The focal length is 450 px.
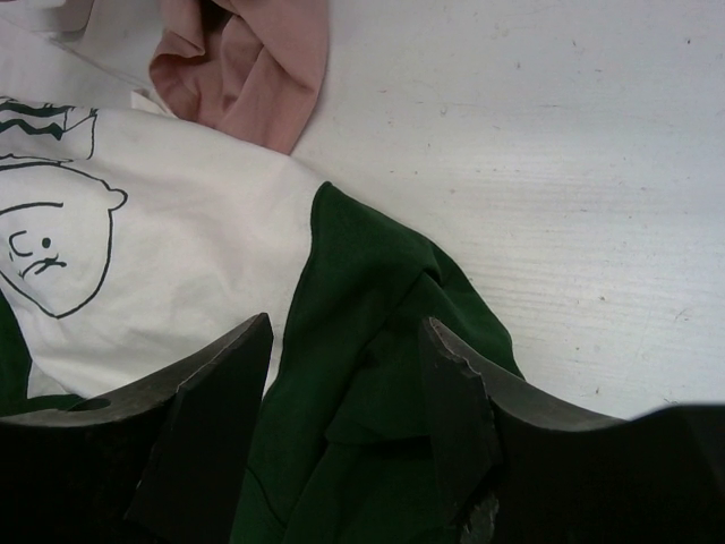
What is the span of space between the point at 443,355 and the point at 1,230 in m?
0.24

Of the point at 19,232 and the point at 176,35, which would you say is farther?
the point at 176,35

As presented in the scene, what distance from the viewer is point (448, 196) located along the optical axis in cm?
24.2

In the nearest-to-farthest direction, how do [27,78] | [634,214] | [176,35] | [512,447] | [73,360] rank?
[512,447], [634,214], [73,360], [176,35], [27,78]

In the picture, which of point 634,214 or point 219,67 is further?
point 219,67

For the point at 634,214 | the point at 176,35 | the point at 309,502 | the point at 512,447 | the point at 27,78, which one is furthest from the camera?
the point at 27,78

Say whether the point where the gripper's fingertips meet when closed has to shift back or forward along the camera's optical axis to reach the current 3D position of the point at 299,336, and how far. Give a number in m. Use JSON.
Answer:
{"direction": "forward", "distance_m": 0.053}

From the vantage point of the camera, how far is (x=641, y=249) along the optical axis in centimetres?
21.2

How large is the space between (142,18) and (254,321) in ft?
1.04

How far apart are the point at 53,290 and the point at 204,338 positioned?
0.279 feet

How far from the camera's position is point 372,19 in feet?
0.91

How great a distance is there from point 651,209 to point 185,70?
29.0 centimetres

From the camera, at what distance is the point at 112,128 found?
0.898 feet

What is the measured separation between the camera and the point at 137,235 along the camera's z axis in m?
0.22

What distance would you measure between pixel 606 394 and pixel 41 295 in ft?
0.94

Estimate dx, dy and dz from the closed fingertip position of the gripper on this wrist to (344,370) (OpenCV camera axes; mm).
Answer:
(-2, 24, 50)

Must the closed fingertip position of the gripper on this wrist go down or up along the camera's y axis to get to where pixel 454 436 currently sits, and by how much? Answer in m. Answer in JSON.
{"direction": "down", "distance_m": 0.019}

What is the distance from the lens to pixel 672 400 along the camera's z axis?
197 mm

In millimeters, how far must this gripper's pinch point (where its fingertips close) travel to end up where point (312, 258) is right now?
63

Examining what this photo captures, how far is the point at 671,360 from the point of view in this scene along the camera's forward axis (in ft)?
0.65

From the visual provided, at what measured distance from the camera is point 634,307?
208mm

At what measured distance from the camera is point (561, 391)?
21.0cm

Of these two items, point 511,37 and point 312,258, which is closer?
point 312,258

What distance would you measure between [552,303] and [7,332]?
0.33 m

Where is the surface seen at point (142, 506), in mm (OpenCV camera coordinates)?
(-33, 34, 66)

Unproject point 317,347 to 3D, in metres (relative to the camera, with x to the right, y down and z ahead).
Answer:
(-0.021, 0.031, 0.202)

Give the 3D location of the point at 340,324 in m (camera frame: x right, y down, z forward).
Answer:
(-0.010, 0.021, 0.200)
